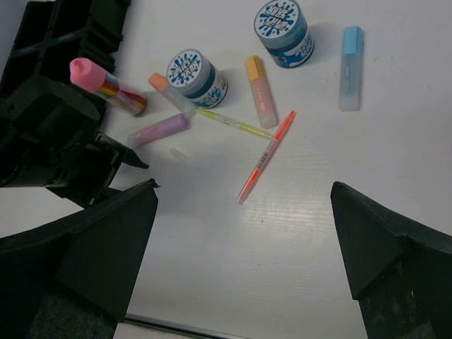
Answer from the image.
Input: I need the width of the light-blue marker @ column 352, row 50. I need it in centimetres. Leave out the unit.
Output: 2.5
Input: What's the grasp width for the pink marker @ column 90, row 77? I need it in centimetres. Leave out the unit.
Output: 3.7
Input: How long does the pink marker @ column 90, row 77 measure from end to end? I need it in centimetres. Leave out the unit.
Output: 13.0
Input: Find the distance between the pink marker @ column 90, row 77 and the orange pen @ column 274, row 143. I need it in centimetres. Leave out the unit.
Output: 28.2
